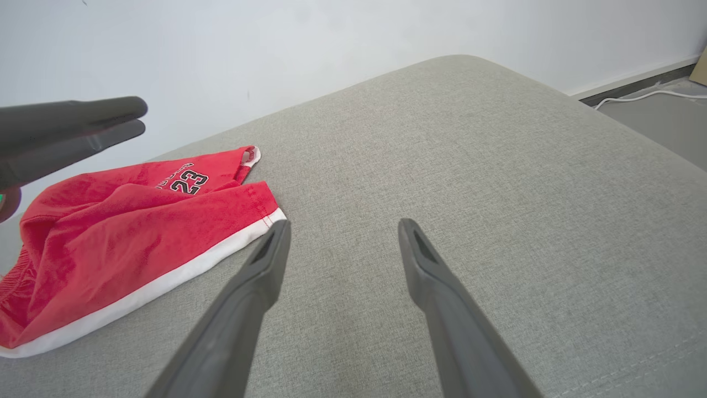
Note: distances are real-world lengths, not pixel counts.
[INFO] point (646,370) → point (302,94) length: 0.634 m.
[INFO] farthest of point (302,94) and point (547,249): Point (302,94).
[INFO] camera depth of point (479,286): 0.184 m.
